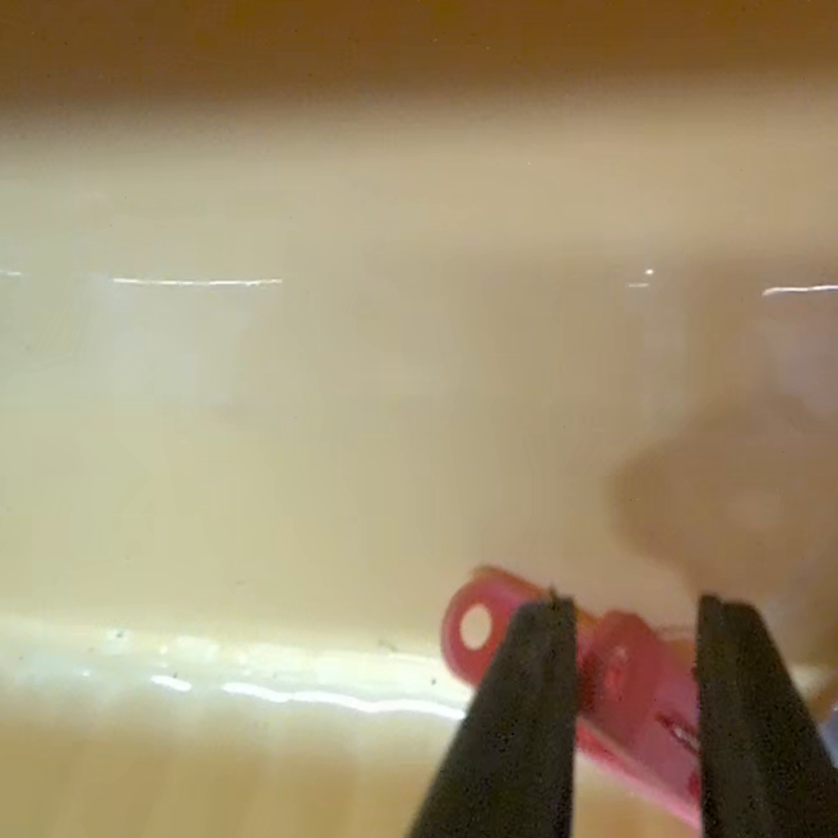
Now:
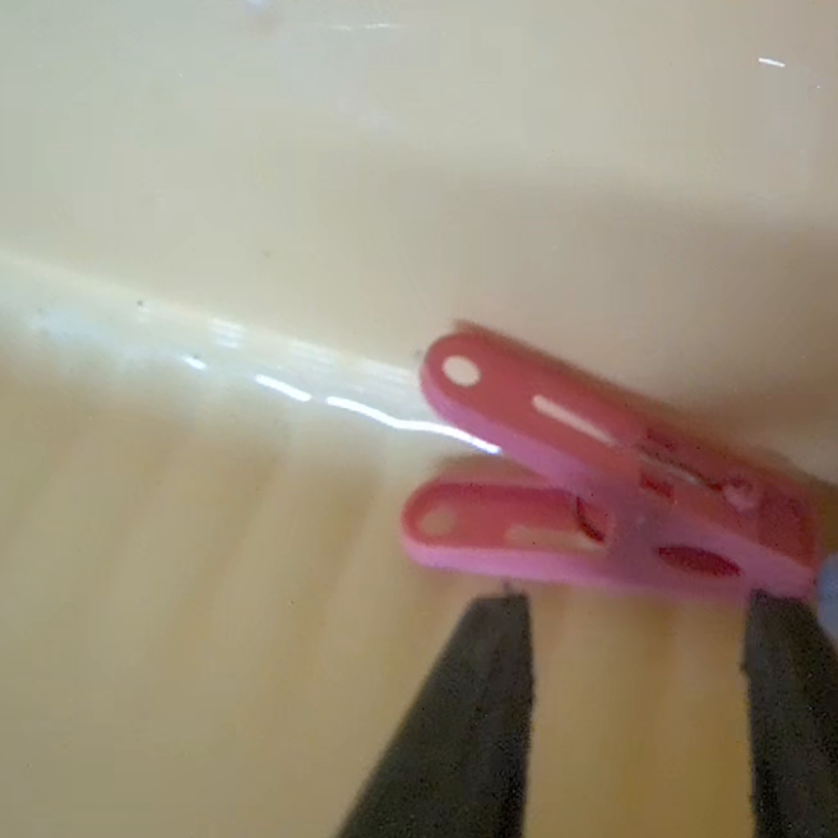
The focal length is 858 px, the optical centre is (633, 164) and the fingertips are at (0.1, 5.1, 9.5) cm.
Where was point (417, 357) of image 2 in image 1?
[417, 625]
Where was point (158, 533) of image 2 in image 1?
out of view
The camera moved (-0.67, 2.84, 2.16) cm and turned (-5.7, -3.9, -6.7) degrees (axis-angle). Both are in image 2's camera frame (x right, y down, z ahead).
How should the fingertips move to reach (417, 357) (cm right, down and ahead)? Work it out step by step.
In image 1: (417, 625)
Lens distortion: small, but non-square pixels can throw off triangulation
Estimated depth ≈ 12.9 cm
Right of the camera ≈ -3.2 cm
Down from the camera ≈ 2.7 cm
Offset = (right, down, depth) - fingertips = (-3.2, 2.7, 12.9) - (0.1, 5.1, 9.5) = (-3.3, -2.4, 3.4) cm
If I closed now, would that point be between the fingertips? no
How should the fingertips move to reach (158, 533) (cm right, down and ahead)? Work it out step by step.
In image 1: out of view, so can't triangulate
Estimated depth ≈ 12.5 cm
Right of the camera ≈ -6.9 cm
Down from the camera ≈ 5.0 cm
Offset = (right, down, depth) - fingertips = (-6.9, 5.0, 12.5) - (0.1, 5.1, 9.5) = (-7.0, -0.1, 3.0) cm
If I closed now, would that point be between the fingertips? no
